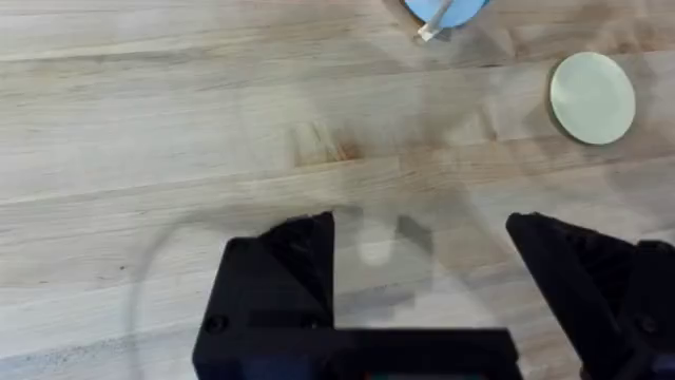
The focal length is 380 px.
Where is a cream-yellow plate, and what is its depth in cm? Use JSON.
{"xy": [592, 88], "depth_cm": 46.6}
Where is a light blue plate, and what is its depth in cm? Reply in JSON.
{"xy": [456, 16], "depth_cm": 40.0}
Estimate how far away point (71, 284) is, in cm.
35.7
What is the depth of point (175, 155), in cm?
38.5
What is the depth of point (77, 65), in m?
0.38
